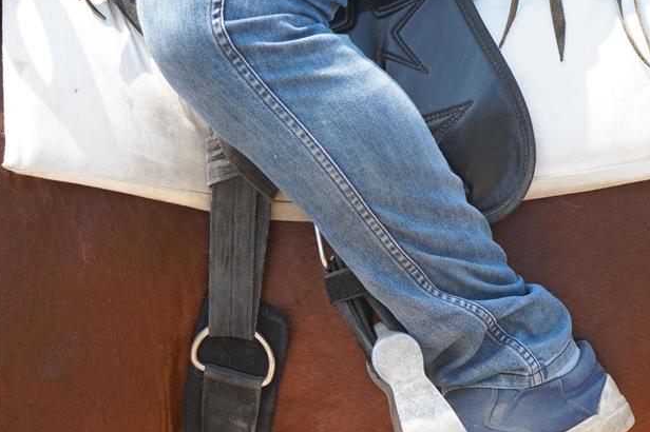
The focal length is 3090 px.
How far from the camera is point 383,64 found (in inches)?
149

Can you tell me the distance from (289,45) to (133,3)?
0.95 ft

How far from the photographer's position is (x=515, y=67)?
379 cm

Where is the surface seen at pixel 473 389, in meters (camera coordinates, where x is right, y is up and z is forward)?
(0.18, -0.21, 3.80)

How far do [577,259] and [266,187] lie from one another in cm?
43

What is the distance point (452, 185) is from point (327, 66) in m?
0.21

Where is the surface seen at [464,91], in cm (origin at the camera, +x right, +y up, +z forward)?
(17, 15, 373)

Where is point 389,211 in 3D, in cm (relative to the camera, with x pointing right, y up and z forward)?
(8, 1, 361)

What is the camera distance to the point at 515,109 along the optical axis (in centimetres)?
373

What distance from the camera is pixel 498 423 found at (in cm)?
375

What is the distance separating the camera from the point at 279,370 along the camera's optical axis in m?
3.87

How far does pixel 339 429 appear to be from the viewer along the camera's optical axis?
3972 mm

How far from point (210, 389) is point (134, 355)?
0.11 meters

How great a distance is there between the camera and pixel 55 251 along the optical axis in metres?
3.71

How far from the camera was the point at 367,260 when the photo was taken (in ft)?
12.0

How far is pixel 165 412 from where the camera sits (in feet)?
12.8

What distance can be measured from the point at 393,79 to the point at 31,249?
48cm

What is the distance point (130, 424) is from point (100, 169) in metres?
0.36
